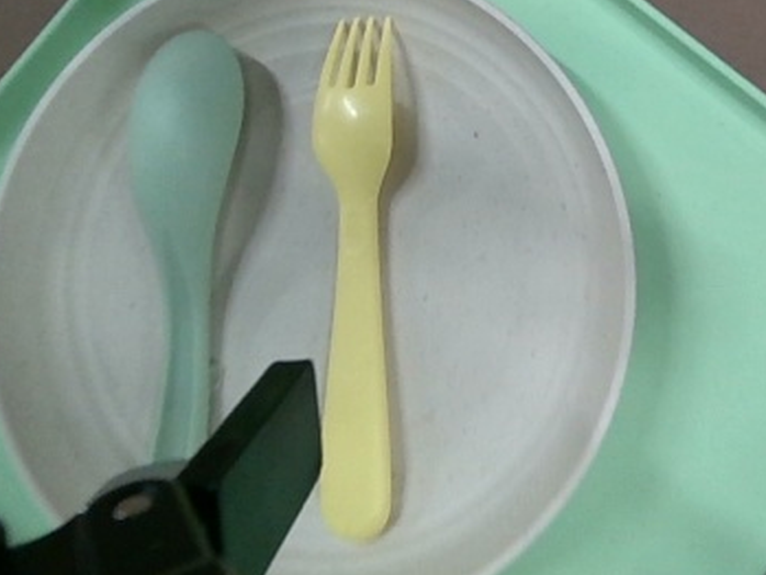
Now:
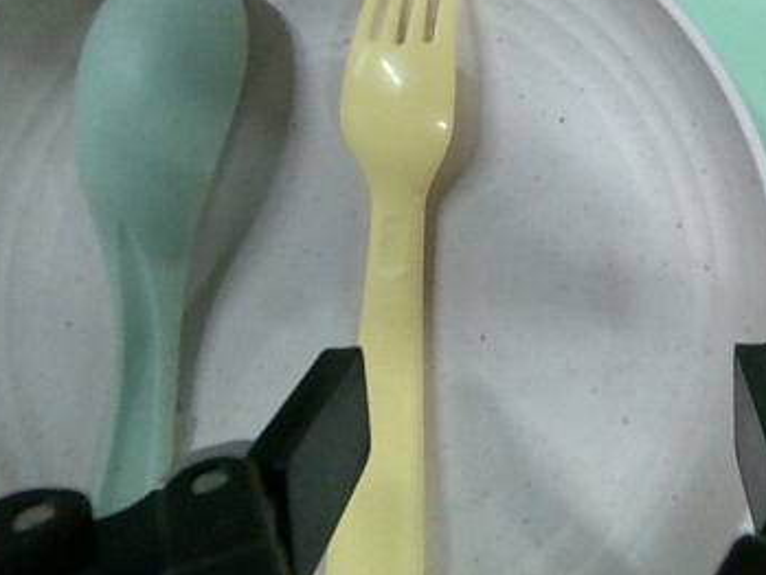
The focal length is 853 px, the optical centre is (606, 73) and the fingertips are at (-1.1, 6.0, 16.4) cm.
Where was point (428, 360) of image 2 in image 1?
[386, 315]
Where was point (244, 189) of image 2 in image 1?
[250, 199]
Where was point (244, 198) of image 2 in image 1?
[251, 205]
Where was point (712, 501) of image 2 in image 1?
[590, 403]
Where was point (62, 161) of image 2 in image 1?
[121, 186]
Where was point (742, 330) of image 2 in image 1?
[607, 281]
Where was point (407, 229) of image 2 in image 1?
[365, 221]
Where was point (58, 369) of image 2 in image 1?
[126, 337]
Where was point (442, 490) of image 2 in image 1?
[401, 409]
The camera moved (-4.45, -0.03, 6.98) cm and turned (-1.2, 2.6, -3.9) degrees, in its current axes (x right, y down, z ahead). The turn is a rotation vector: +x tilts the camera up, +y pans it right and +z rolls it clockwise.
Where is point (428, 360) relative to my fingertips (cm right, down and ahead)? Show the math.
Match in image 1: (386, 315)
Lens distortion: small
With the camera's turn undone = (386, 315) rotated by (1.2, -2.6, 3.9) degrees = (330, 282)
Shift in x = 330 - 428 = -98 px
Pixels from centre = 330 - 606 = -276 px
Depth = (focal length · move right - pixels from centre · move ahead) / shift = (853 · (-4.45) - (-276) · 6.98) / (-98) = (-3795.85 - (-1926.48)) / (-98) = -1869.37 / (-98) = 19.1 cm
Right of the camera = (x - centre x) · depth / focal length = (428 - 606) · 19.1 / 853 = -4.0 cm
Down from the camera = (y - centre y) · depth / focal length = (360 - 73) · 19.1 / 853 = 6.4 cm
Offset = (right, down, depth) - fingertips = (-4.0, 6.4, 19.1) - (-1.1, 6.0, 16.4) = (-2.9, 0.4, 2.7) cm
Between the fingers? no
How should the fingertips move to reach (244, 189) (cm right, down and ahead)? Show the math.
Match in image 1: (250, 199)
Lens distortion: small
With the camera's turn undone = (250, 199) rotated by (1.2, -2.6, 3.9) degrees = (197, 157)
Shift in x = 197 - 244 = -47 px
Pixels from centre = 197 - 606 = -409 px
Depth = (focal length · move right - pixels from centre · move ahead) / shift = (853 · (-4.45) - (-409) · 6.98) / (-47) = (-3795.85 - (-2854.82)) / (-47) = -941.03 / (-47) = 20.0 cm
Right of the camera = (x - centre x) · depth / focal length = (244 - 606) · 20.0 / 853 = -8.5 cm
Down from the camera = (y - centre y) · depth / focal length = (189 - 73) · 20.0 / 853 = 2.7 cm
Offset = (right, down, depth) - fingertips = (-8.5, 2.7, 20.0) - (-1.1, 6.0, 16.4) = (-7.4, -3.3, 3.6) cm
Between the fingers? no
